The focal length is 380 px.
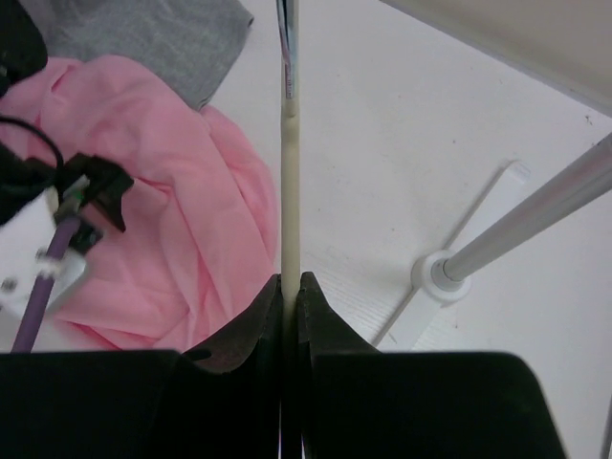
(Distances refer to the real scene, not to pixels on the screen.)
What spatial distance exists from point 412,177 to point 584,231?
0.225m

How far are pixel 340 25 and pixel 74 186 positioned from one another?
439mm

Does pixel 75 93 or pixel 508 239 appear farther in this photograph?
pixel 75 93

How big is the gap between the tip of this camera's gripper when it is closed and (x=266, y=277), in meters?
0.248

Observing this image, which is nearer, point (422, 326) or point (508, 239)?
point (508, 239)

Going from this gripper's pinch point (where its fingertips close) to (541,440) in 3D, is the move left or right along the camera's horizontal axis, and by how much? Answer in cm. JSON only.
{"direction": "right", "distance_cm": 2.3}

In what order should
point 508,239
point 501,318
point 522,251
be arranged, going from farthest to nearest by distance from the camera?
point 522,251
point 501,318
point 508,239

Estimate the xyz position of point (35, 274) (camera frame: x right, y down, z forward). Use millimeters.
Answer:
(-134, 21, 184)

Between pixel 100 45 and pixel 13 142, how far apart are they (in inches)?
7.62

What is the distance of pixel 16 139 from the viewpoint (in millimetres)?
351

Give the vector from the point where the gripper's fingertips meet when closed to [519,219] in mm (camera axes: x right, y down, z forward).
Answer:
(150, -28, 108)

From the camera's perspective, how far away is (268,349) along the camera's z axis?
0.077 meters

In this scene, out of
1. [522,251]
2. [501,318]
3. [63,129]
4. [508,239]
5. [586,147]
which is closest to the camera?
[508,239]

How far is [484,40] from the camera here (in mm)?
559

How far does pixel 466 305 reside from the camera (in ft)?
1.343

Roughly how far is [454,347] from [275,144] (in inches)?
11.88

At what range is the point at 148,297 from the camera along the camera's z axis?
37.0 cm

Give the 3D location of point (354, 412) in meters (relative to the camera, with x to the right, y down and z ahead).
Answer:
(0.004, 0.014, 0.030)

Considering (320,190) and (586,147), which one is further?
(586,147)

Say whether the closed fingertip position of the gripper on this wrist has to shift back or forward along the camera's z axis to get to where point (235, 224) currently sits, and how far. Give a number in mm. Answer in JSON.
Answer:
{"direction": "forward", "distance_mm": 232}

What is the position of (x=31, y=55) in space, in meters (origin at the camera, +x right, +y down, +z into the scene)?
(-0.143, -0.091, 0.193)

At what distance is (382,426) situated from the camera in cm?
3.0

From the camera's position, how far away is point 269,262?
0.397m

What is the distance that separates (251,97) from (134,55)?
15.7 centimetres

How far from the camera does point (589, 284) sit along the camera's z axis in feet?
1.434

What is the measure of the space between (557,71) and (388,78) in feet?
0.868

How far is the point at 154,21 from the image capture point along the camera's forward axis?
49.4 centimetres
